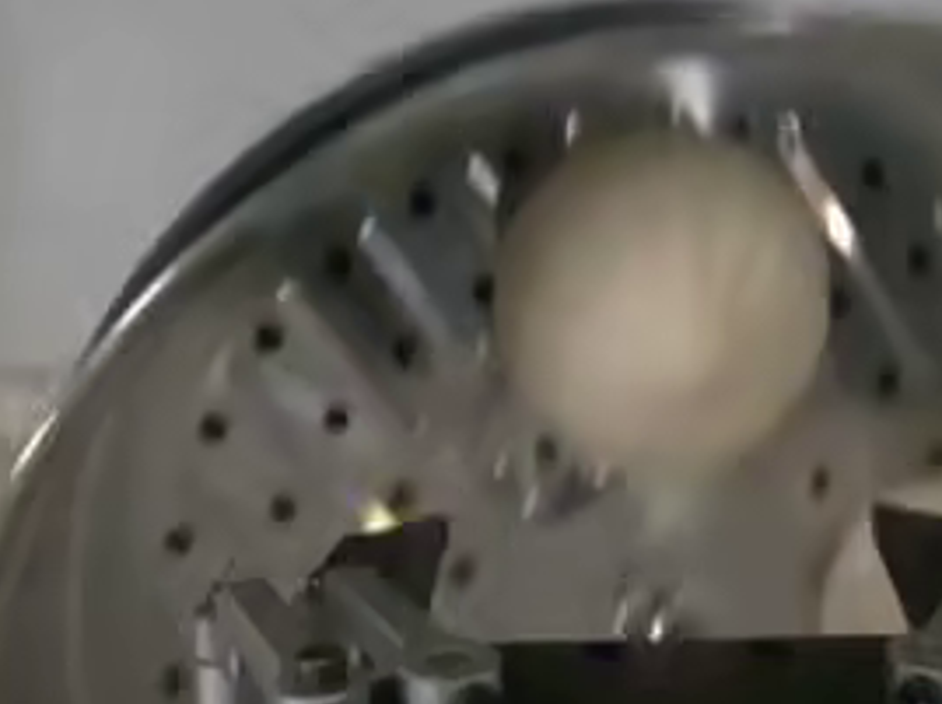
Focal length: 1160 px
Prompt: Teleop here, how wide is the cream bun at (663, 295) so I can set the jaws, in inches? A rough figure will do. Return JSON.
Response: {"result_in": 3}

